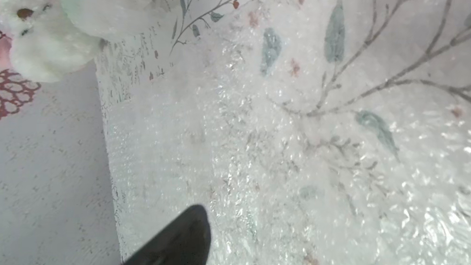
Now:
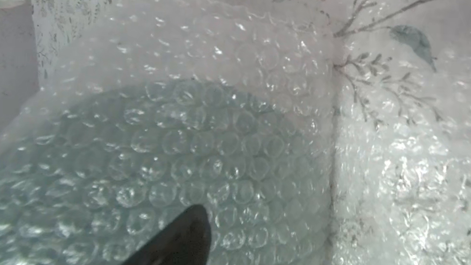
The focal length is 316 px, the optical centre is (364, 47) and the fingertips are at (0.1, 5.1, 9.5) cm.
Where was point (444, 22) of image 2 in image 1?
[402, 112]
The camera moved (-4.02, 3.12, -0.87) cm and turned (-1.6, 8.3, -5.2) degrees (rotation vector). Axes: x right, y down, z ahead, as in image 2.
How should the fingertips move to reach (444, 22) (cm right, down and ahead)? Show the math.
Match in image 1: (402, 112)
Lens distortion: small
With the camera's turn undone = (402, 112) rotated by (1.6, -8.3, 5.2) degrees = (350, 104)
Shift in x = 350 - 444 = -94 px
Pixels from centre = 350 - 364 = -14 px
Depth = (focal length · move right - pixels from centre · move ahead) / shift = (316 · (-4.02) - (-14) · (-0.87)) / (-94) = (-1270.32 - 12.18) / (-94) = -1282.5 / (-94) = 13.6 cm
Right of the camera = (x - centre x) · depth / focal length = (444 - 364) · 13.6 / 316 = 3.4 cm
Down from the camera = (y - centre y) · depth / focal length = (22 - 47) · 13.6 / 316 = -1.1 cm
From the fingertips = (right, down, depth) - fingertips = (3.4, -1.1, 13.6) - (0.1, 5.1, 9.5) = (3.3, -6.2, 4.1) cm
If I closed now, would that point be between the fingertips? no
